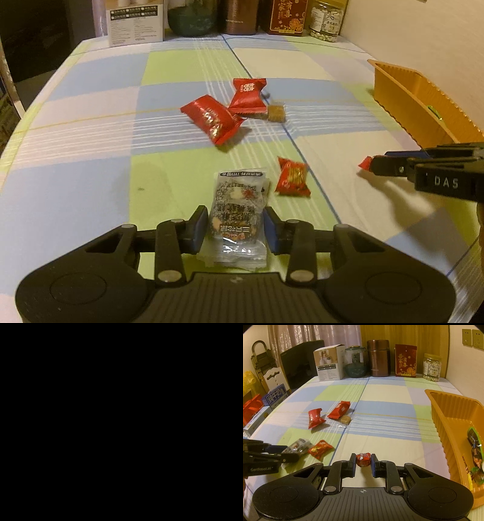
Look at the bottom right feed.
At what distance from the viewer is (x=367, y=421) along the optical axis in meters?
0.270

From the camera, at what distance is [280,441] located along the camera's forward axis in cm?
24.5

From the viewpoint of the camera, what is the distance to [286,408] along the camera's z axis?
0.380 meters

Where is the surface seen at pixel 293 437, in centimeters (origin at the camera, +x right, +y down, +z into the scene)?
(-17.7, 2.2, 25.1)

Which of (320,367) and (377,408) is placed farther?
(320,367)

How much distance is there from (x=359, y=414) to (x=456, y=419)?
0.279 meters

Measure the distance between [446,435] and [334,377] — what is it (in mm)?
542

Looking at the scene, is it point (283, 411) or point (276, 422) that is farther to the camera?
point (283, 411)

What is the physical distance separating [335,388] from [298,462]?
0.348 metres

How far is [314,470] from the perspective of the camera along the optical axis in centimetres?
7.6

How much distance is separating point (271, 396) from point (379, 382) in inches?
31.44

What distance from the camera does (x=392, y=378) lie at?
0.479m

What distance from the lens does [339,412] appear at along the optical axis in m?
0.282

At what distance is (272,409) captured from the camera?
656 mm

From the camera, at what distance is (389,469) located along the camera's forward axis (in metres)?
0.079

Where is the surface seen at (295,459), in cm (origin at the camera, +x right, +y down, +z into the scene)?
(-12.7, 5.5, 18.0)

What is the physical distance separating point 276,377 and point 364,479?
1.533 meters

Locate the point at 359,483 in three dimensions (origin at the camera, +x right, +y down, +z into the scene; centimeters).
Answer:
(-0.5, 8.3, 16.2)

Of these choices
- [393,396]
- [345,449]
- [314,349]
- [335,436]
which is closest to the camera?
[345,449]

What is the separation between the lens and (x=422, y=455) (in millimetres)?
183

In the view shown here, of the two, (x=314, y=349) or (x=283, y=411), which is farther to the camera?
(x=314, y=349)

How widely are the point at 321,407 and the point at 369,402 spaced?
15.2 cm

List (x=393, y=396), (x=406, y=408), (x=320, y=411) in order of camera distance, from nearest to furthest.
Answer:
(x=406, y=408) → (x=320, y=411) → (x=393, y=396)
